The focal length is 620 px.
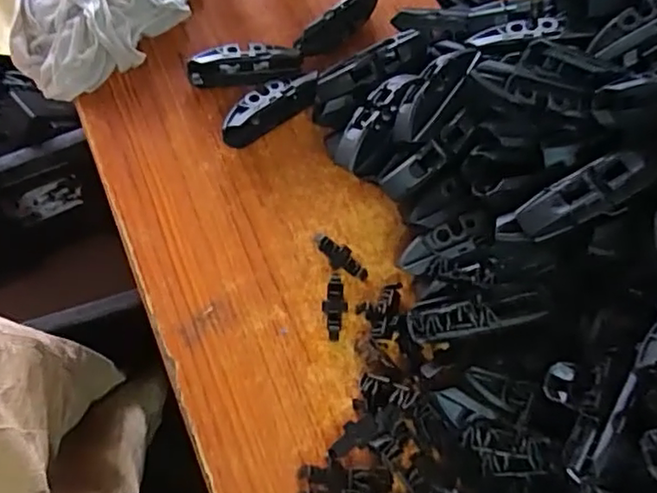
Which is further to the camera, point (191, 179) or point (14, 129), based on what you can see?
point (14, 129)

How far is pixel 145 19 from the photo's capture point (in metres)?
0.357

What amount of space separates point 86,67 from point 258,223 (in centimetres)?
14.1

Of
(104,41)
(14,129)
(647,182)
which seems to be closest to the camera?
(647,182)

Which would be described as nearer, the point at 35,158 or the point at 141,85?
the point at 141,85

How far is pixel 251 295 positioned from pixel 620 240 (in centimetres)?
18.9

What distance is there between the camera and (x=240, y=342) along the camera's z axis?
12.90 inches

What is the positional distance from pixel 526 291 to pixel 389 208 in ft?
0.288

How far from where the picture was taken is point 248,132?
36.3 centimetres

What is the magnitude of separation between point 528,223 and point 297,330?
0.129m

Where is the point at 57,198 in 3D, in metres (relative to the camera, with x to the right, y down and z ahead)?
(-0.351, -0.062, 0.759)

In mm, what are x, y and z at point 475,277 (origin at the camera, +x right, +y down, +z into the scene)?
(75, 15, 334)

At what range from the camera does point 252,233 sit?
353 millimetres

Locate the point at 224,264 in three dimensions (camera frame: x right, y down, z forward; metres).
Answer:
(-0.059, 0.009, 0.340)

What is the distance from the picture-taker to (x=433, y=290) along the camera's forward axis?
34.1 cm

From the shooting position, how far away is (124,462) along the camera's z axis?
55.2 centimetres

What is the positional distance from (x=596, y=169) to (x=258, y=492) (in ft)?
0.738

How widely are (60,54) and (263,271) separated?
0.180 m

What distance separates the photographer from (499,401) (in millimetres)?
321

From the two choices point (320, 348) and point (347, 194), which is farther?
point (347, 194)

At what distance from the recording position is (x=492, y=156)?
0.333 metres

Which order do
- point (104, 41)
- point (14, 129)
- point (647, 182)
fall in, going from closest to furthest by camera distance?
point (647, 182) → point (104, 41) → point (14, 129)

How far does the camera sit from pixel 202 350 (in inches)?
12.74
